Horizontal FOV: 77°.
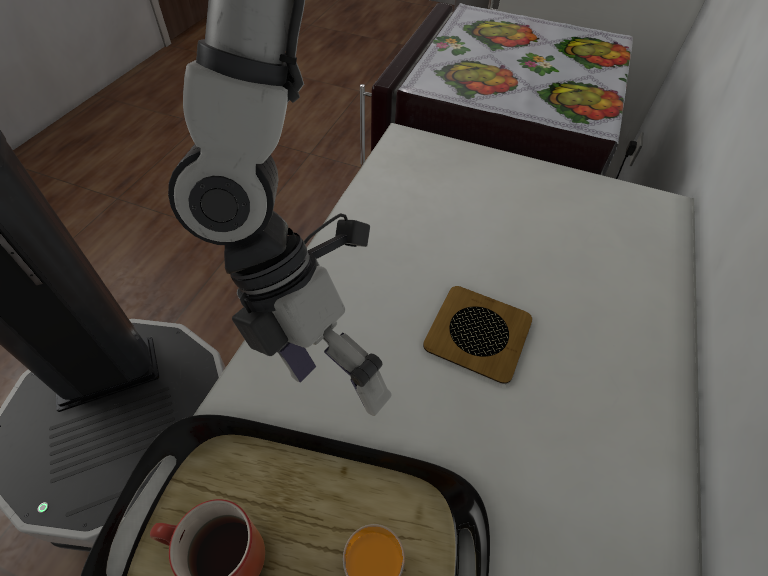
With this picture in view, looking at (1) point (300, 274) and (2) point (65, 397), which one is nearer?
(1) point (300, 274)

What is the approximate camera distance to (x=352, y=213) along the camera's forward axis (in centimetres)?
90.9

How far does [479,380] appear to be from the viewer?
0.700 m

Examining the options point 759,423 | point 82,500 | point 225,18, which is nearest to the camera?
point 225,18

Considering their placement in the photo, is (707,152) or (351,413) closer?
(351,413)

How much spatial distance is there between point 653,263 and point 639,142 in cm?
94.7

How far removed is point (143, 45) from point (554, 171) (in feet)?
8.699

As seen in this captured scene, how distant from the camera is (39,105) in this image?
224.9cm

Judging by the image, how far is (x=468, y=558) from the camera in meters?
0.558

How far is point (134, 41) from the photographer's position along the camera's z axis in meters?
2.632

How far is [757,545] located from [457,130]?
90.3cm

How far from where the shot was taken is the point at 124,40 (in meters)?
2.571

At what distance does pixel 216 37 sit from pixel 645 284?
2.559ft

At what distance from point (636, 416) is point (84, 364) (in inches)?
44.35

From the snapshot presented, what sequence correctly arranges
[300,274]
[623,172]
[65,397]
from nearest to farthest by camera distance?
[300,274]
[65,397]
[623,172]

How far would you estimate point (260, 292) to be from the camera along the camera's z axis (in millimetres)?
366

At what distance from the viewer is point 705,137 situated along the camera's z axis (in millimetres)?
1015

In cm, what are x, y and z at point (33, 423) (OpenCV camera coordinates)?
(-84.4, 32.6, 115.5)

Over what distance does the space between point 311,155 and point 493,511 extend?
6.349 ft

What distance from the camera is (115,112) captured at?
2407 millimetres

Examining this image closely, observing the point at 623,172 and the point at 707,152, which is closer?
the point at 707,152

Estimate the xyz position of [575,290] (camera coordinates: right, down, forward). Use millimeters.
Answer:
(323, 4, 810)

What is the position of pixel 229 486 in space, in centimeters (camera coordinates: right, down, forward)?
(-19.2, 24.6, 59.5)
